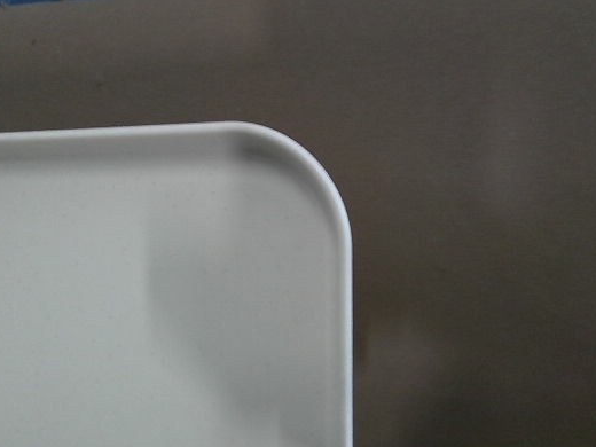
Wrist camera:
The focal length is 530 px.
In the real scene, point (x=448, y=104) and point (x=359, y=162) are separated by 3.7 centimeters, point to point.
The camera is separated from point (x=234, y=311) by 16.7 centimeters.
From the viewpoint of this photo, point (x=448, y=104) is 18.3 centimeters away.
